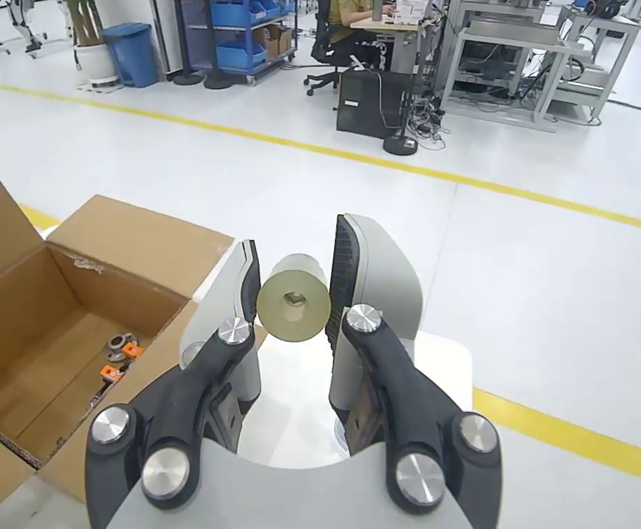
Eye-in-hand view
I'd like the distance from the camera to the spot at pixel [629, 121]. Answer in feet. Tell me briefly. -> 10.0 ft.
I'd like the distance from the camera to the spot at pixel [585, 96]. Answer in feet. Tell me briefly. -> 9.9 ft.
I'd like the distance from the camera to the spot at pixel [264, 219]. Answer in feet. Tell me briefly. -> 6.0 ft.
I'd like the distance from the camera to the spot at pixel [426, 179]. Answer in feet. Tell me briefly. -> 7.2 ft.
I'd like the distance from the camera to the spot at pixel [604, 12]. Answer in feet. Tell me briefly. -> 9.1 ft.
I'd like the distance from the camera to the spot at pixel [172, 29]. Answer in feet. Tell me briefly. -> 10.0 ft.
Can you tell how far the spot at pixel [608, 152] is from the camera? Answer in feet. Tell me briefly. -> It's about 8.6 ft away.
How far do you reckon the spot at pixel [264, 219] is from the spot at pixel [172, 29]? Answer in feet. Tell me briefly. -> Estimated: 8.8 ft.
